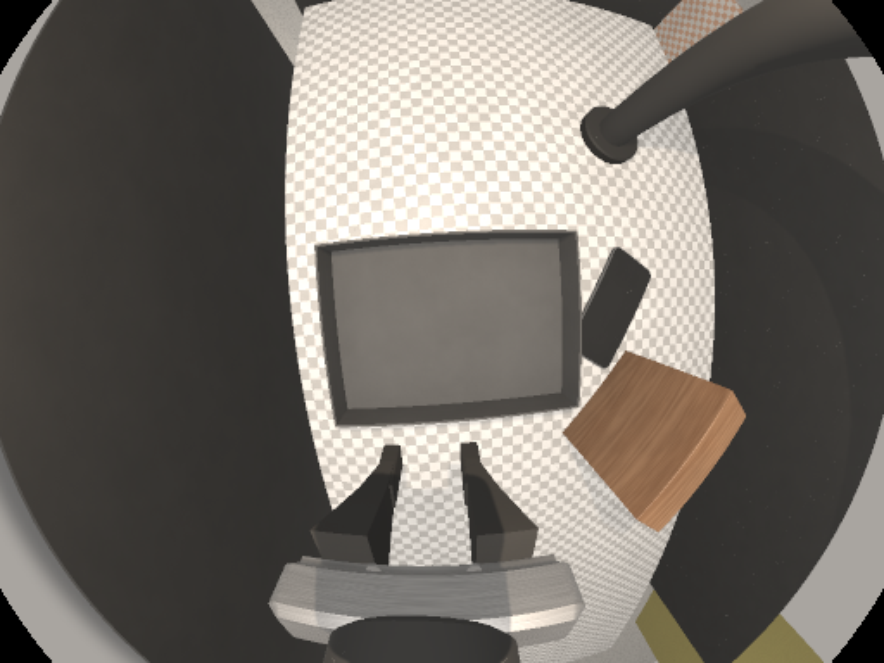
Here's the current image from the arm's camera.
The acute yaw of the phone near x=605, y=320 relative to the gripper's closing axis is 59°.
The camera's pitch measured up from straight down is 8°.
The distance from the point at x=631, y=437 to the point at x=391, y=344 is 12.0 inches.
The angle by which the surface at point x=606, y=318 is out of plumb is 90°.
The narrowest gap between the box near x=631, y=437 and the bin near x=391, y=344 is 1.7 inches.
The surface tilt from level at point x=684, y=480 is 1°.
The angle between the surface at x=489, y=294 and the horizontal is 0°.
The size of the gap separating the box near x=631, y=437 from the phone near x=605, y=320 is 0.5 inches.
